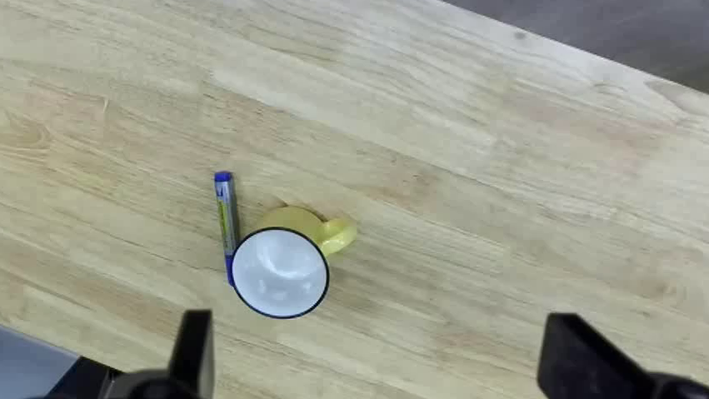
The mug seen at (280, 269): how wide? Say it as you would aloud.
Eighty-nine millimetres

